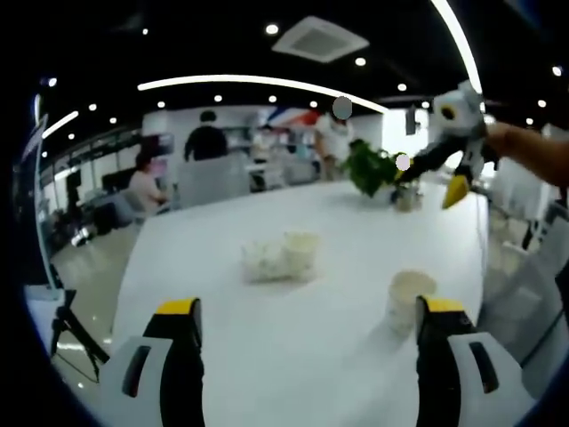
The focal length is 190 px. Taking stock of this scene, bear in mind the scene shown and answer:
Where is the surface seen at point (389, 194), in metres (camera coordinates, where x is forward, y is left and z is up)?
(0.862, -0.424, 0.120)

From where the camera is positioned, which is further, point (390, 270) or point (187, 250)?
point (187, 250)

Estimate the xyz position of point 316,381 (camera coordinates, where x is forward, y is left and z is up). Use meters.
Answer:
(0.180, -0.017, -0.213)

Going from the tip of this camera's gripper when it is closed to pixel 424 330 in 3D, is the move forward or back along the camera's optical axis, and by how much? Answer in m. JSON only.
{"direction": "back", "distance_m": 0.057}

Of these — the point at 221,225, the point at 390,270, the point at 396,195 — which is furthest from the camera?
the point at 396,195

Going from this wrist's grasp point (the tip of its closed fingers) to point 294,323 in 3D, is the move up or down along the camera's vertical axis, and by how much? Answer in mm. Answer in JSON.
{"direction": "down", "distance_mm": 124}

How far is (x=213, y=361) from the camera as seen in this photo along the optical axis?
7.74 inches

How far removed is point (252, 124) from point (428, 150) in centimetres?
546.4

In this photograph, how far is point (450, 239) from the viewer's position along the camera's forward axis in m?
0.519

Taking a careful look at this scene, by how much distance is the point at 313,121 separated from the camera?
18.816 feet

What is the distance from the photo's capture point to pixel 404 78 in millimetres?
2969

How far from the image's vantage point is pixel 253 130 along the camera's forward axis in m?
4.853

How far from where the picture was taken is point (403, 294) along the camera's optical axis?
0.749ft

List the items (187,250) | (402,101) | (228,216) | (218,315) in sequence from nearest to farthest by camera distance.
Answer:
(218,315), (187,250), (228,216), (402,101)

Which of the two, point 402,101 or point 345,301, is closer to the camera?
point 345,301

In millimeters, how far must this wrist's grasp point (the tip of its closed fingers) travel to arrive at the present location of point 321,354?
179

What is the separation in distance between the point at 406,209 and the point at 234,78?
3649mm

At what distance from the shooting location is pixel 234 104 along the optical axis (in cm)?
424.8

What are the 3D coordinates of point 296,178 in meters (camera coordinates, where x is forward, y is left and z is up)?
(3.043, 0.117, 0.657)

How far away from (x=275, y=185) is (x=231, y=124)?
3028 mm

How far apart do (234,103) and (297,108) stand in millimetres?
2081

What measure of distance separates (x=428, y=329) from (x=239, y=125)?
217.65 inches

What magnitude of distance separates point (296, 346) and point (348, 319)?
0.331ft

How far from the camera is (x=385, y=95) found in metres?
4.121

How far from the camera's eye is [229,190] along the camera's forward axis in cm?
109.9

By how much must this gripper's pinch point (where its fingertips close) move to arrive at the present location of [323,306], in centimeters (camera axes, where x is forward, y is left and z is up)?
(19.6, -3.8, -11.0)

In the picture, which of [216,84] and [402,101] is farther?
[402,101]
